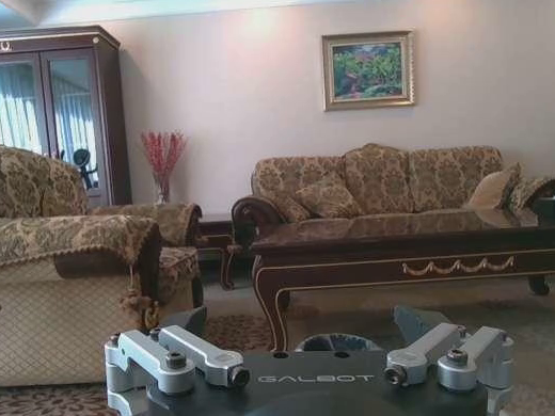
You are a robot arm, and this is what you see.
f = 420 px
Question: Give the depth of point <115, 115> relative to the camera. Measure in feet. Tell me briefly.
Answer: Close to 11.9 feet.

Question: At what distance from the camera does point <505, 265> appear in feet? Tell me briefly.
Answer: Depth: 5.6 feet.

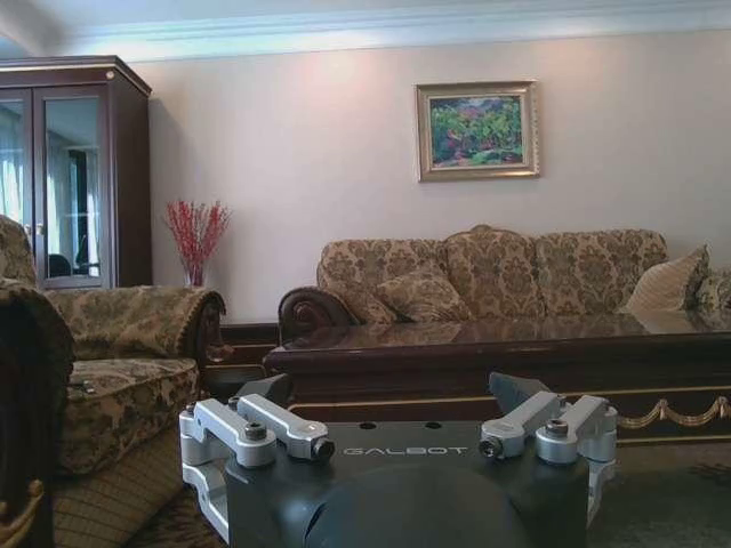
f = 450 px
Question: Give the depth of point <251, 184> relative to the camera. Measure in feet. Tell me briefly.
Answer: Close to 9.8 feet.

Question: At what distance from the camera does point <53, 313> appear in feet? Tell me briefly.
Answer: Depth: 2.5 feet.

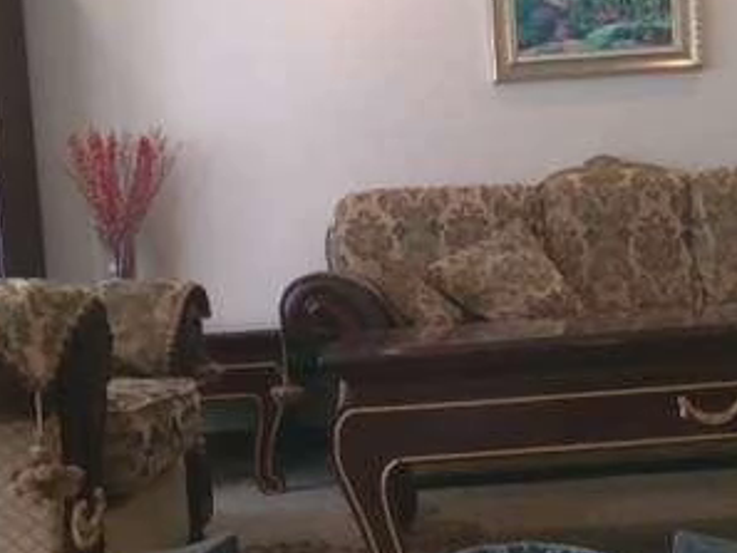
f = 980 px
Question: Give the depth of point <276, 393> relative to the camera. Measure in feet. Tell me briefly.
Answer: Close to 9.6 feet.

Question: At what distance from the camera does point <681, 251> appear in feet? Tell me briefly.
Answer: Depth: 11.3 feet.

